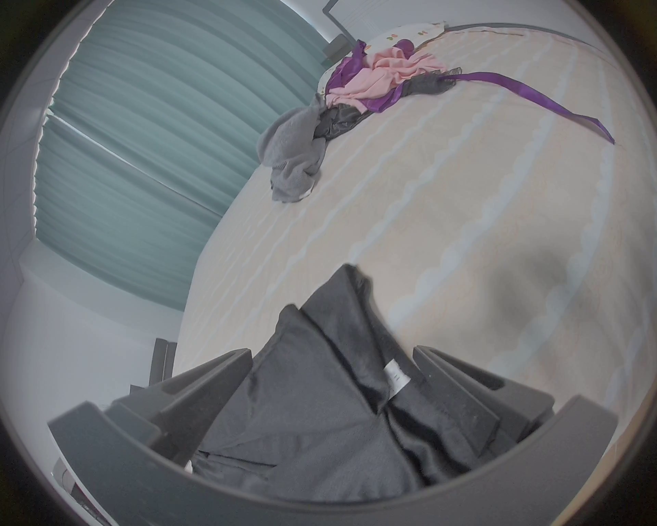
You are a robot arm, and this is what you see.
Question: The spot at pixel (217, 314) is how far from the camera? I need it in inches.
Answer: ~15.6in

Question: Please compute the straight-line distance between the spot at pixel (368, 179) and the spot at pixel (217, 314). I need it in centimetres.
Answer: ~44.9cm

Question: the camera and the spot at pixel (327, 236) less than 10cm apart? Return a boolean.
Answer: False

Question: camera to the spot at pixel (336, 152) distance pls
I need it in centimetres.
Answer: ~31.7cm

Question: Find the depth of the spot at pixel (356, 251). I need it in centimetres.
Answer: ~18.2cm

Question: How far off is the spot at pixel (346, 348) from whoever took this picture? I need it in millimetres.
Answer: ~141mm

